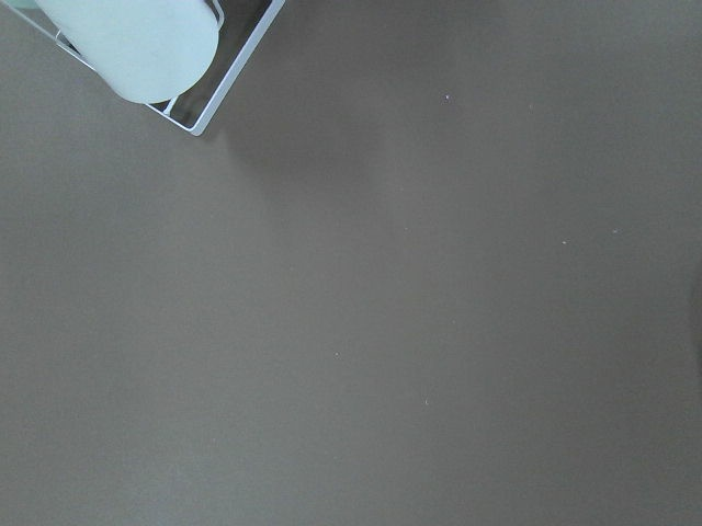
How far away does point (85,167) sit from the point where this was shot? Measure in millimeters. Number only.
398
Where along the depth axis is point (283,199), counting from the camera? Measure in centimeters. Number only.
38
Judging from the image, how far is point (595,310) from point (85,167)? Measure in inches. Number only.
16
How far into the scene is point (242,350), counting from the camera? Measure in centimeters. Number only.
39
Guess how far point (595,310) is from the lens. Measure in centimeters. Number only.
36
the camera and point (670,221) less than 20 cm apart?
No.
